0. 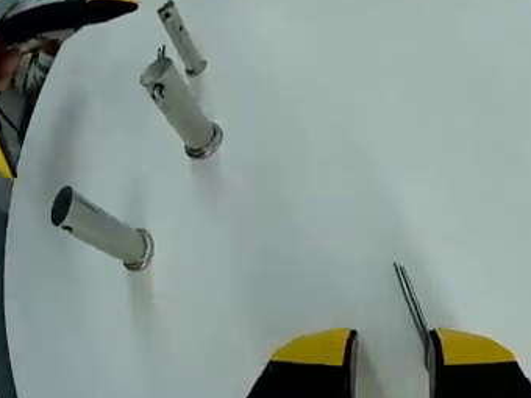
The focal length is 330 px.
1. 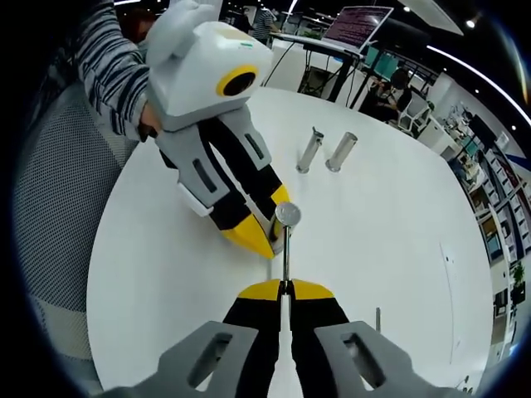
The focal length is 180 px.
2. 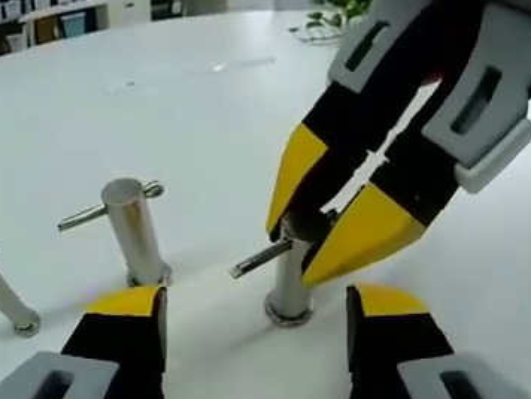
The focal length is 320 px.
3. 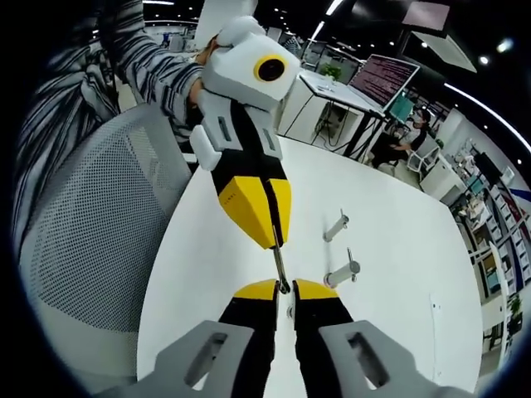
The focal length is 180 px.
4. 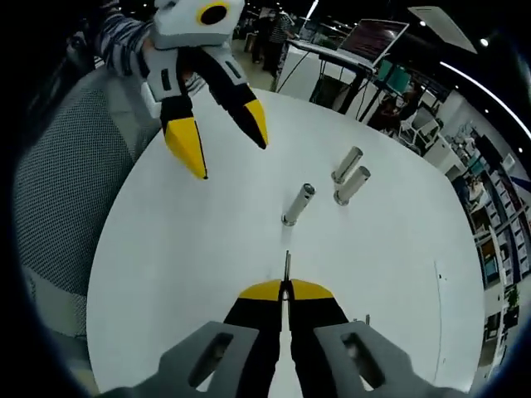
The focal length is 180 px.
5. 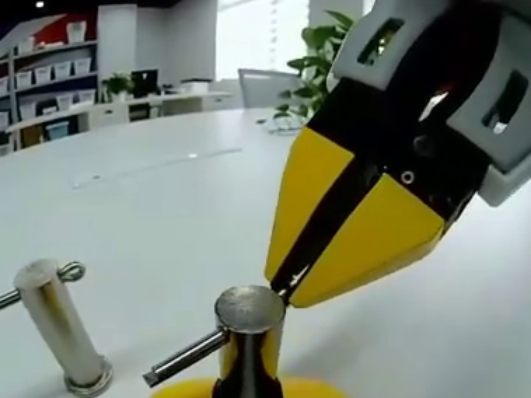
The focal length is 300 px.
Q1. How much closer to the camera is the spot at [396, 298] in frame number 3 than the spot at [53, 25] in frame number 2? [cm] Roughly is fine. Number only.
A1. 295

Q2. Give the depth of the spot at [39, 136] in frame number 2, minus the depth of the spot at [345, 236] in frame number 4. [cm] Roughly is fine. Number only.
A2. 6

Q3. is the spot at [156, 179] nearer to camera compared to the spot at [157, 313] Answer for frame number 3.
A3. No.

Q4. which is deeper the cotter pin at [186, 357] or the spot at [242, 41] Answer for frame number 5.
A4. spot at [242, 41]

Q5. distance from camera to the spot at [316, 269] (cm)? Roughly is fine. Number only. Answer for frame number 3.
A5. 26

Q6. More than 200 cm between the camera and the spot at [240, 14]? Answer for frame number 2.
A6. No.

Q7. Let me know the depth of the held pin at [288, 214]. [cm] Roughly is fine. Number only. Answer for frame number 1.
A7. 12

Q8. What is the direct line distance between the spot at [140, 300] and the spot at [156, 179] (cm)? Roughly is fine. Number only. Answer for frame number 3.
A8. 20

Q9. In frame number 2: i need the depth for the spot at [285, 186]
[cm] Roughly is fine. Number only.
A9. 13

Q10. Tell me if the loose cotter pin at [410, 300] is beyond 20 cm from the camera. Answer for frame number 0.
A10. No.

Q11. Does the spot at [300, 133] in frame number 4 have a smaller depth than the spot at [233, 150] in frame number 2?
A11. No.

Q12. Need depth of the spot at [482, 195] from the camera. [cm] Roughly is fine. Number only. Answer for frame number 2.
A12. 24

